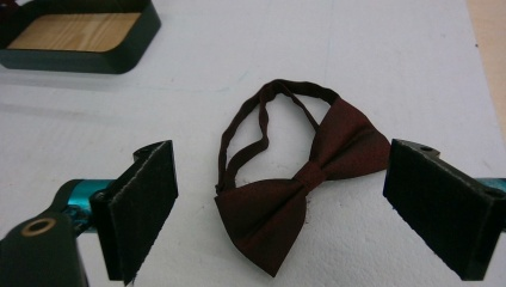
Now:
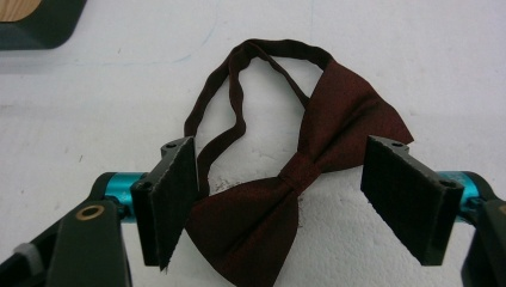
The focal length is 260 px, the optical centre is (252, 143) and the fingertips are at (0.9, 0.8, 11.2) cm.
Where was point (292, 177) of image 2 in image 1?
[303, 177]
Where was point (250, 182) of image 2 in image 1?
[270, 179]
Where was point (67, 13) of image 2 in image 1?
[136, 50]
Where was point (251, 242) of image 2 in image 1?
[267, 225]
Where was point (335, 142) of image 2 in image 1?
[339, 156]
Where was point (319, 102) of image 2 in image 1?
[327, 126]
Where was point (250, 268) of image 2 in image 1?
[265, 246]
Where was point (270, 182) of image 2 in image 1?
[285, 181]
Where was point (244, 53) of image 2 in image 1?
[272, 88]
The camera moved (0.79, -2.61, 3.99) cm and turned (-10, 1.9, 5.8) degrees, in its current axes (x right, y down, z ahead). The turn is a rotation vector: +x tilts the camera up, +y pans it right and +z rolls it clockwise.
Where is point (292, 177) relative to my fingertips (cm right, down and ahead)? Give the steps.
Match in image 1: (303, 177)
Lens distortion: small
With the camera's turn undone = (303, 177) rotated by (10, -1.9, -5.8) degrees = (295, 127)
Parallax in y = 127 - 177 = -50 px
Pixels from centre = 127 - 143 = -16 px
Depth = (focal length * move down - pixels from centre * move ahead) / parallax = (260 * (-2.61) - (-16) * 3.99) / (-50) = (-678.6 - (-63.84)) / (-50) = -614.76 / (-50) = 12.3 cm
Right of the camera = (x - centre x) * depth / focal length = (292 - 252) * 12.3 / 260 = 1.9 cm
Down from the camera = (y - centre y) * depth / focal length = (177 - 143) * 12.3 / 260 = 1.6 cm
From the fingertips = (right, down, depth) - fingertips = (1.9, 1.6, 12.3) - (0.9, 0.8, 11.2) = (1.0, 0.8, 1.1) cm
Between the fingers? maybe
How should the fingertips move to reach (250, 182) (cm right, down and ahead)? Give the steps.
Match in image 1: (270, 179)
Lens distortion: small
With the camera's turn undone = (270, 179) rotated by (10, -1.9, -5.8) degrees = (262, 132)
Parallax in y = 132 - 182 = -50 px
Pixels from centre = 132 - 143 = -11 px
Depth = (focal length * move down - pixels from centre * move ahead) / parallax = (260 * (-2.61) - (-11) * 3.99) / (-50) = (-678.6 - (-43.89)) / (-50) = -634.71 / (-50) = 12.7 cm
Right of the camera = (x - centre x) * depth / focal length = (250 - 252) * 12.7 / 260 = -0.1 cm
Down from the camera = (y - centre y) * depth / focal length = (182 - 143) * 12.7 / 260 = 1.9 cm
From the fingertips = (right, down, depth) - fingertips = (-0.1, 1.9, 12.7) - (0.9, 0.8, 11.2) = (-1.0, 1.1, 1.5) cm
Between the fingers? maybe
